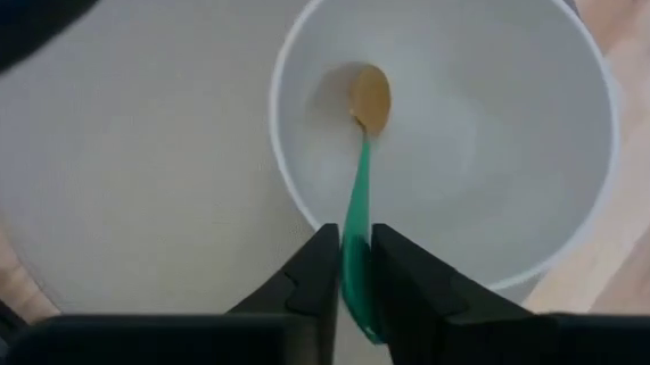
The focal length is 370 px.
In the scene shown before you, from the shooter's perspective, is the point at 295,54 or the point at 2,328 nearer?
the point at 295,54

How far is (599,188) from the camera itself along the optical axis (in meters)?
0.163

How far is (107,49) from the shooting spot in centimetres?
22.2

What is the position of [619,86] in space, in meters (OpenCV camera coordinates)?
(0.196, -0.064, 0.243)

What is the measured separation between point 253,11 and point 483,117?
0.518 ft

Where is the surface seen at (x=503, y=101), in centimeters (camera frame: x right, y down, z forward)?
(10.2, -4.6, 21.0)

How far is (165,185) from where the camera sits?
0.217 m

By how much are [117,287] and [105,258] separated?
0.059 feet

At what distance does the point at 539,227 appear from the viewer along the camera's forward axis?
18.1 centimetres

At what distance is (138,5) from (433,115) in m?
0.196

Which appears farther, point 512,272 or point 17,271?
point 17,271

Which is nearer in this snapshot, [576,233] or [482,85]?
[576,233]

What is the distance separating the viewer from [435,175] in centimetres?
22.8

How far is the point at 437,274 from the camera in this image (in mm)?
73

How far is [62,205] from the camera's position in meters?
0.212

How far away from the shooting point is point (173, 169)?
0.218 metres

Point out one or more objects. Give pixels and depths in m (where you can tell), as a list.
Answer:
- spoon (363, 158)
- bowl (549, 141): 0.189 m

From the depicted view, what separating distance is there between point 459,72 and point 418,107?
0.102 feet
